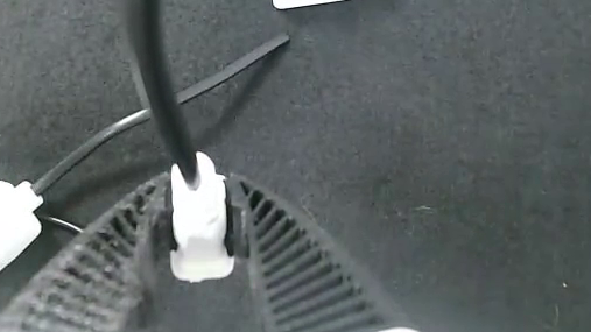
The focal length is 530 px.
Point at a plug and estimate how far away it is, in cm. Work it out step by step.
Position in the image: (196, 220)
Endpoints: (172, 219), (225, 214)
Span in the image = √((225 − 172)² + (219 − 214)²) = 53 px
Actual span ≈ 1.2 cm
Distance = focal length × actual span / span in the image = 530 × 1.2 / 53 = 12.0 cm
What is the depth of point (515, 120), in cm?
21.5
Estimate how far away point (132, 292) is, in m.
0.091
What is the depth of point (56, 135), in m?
0.230
